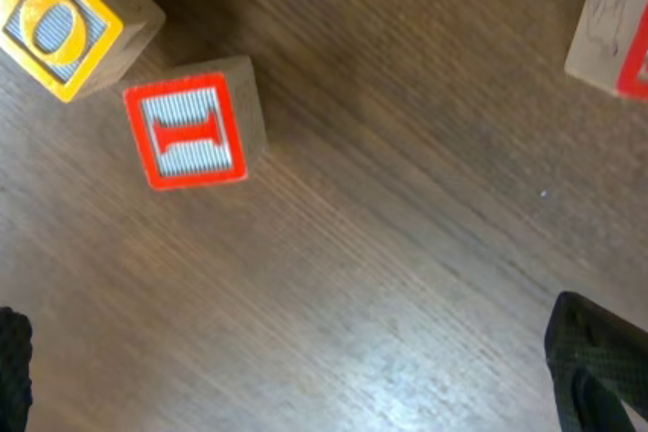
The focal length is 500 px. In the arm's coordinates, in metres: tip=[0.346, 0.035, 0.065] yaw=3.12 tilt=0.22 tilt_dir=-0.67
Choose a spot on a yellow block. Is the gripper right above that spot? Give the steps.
Yellow block: at (75, 22)
Spot straight below the gripper: (310, 190)
Gap right in the image: about -0.059 m
Gap up in the image: about 0.055 m
Image right, in the arm's axes = (cos(yaw), sin(yaw)) = (cos(3.12), sin(3.12)) = (-1.000, 0.022)
Image up, in the arm's axes = (-sin(yaw), cos(yaw)) = (-0.022, -1.000)
Move = gap right * image right + gap up * image up = -0.059 * (-1.000, 0.022) + 0.055 * (-0.022, -1.000) = (0.058, -0.056) m
New position = tip + move = (0.346, 0.035) + (0.058, -0.056) = (0.404, -0.021) m
Distance to move = sqrt(0.058^2 + (-0.056)^2) = 0.081 m
Lined up (within 0.02 m)? 0.081 >= 0.02, so no
